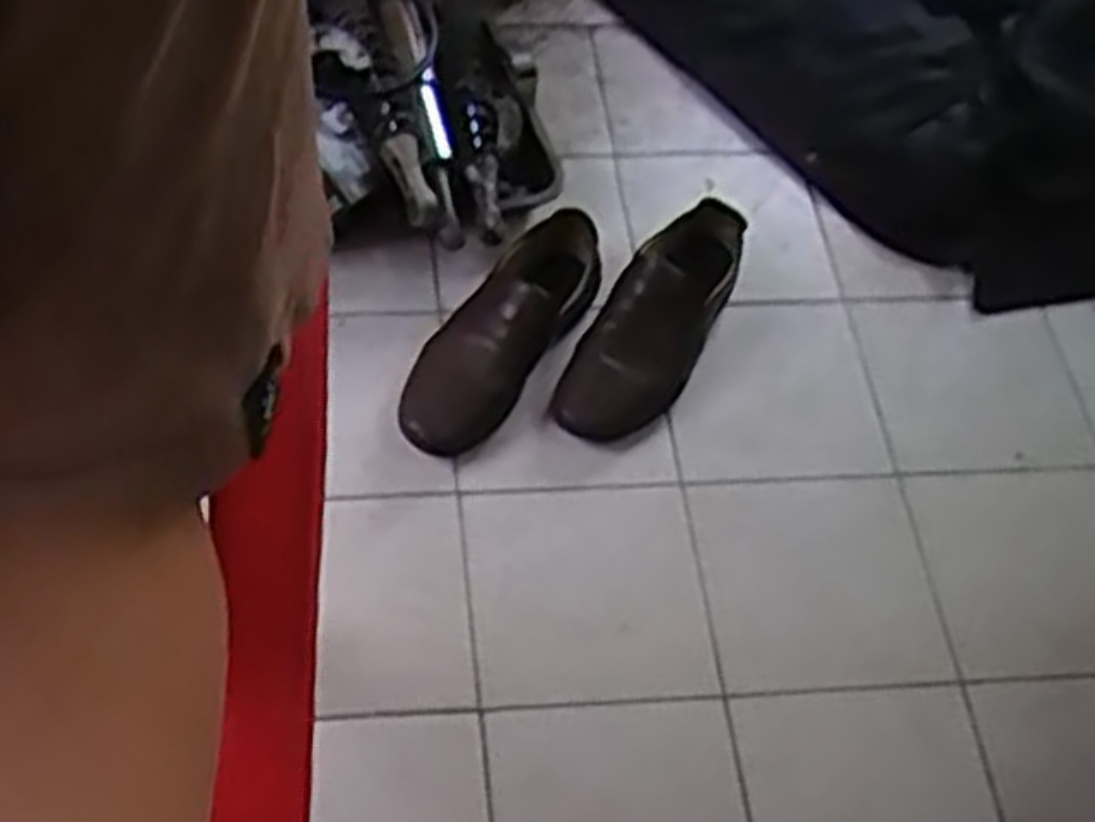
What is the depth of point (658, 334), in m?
1.147
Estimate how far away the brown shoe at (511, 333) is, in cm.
117.4
